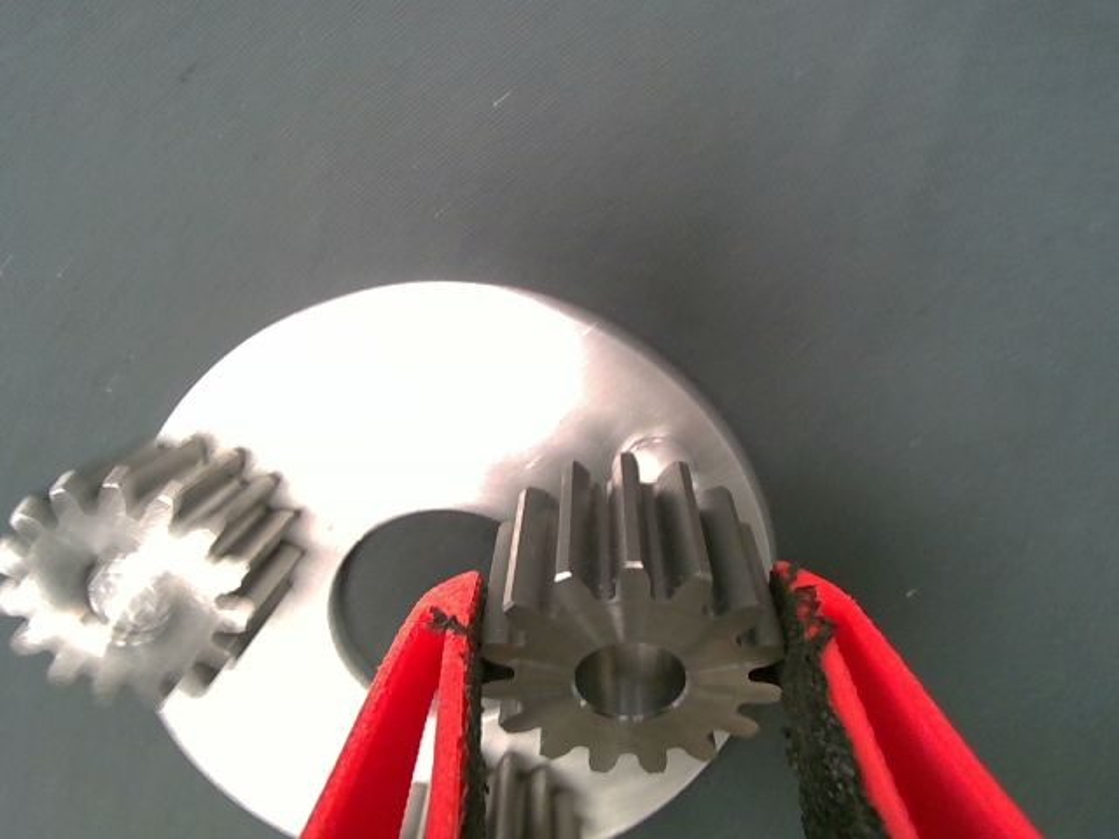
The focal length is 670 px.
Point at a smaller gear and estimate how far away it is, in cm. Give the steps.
Pixel: (152, 560)
Endpoints: (114, 464), (194, 692)
Size in the image = sqrt((194 - 114)**2 + (692 - 464)**2) = 242 px
Physical size ~ 4.3 cm
Distance from the camera = focal length * physical size / size in the image = 670 * 4.3 / 242 = 11.9 cm
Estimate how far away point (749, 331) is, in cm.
14.1
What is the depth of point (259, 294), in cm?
13.5
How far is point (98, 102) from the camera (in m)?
0.127
